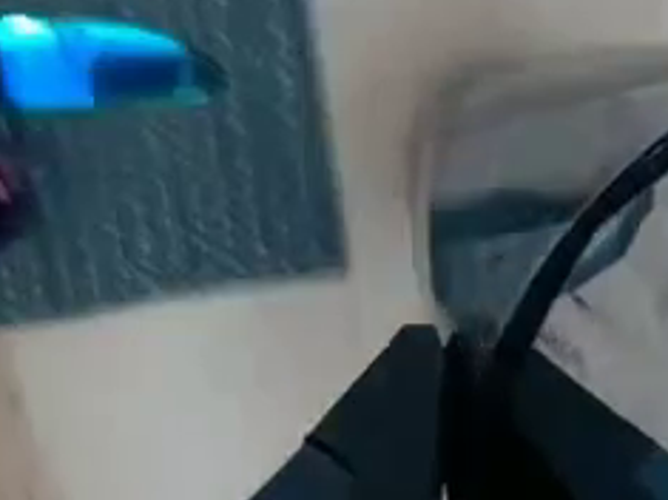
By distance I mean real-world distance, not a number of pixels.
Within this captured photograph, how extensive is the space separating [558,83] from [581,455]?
17.1cm

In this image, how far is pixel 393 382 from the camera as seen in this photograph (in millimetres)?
88

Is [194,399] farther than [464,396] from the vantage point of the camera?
Yes

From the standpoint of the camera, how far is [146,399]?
25.0cm

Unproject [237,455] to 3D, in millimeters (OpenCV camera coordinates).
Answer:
(-26, 56, 255)

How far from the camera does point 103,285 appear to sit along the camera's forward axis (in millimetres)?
242

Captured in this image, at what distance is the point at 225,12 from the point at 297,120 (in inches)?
1.24

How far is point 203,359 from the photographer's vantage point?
249 mm

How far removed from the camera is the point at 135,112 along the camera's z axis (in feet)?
0.762

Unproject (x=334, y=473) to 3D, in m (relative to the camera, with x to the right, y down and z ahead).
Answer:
(0.000, 0.017, 0.070)

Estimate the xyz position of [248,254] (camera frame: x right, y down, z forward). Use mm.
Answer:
(-22, 1, 241)

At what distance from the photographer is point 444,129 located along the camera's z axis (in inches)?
9.30

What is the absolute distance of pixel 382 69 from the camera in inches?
9.15

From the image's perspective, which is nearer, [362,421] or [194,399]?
[362,421]

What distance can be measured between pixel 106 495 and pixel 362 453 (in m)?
0.199

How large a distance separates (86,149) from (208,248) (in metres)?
0.039

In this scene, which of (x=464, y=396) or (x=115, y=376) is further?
(x=115, y=376)

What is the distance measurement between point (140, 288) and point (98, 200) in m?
0.025

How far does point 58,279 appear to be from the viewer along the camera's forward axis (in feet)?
0.789

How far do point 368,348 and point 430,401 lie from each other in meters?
0.167

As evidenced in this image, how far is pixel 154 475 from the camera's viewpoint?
10.01 inches
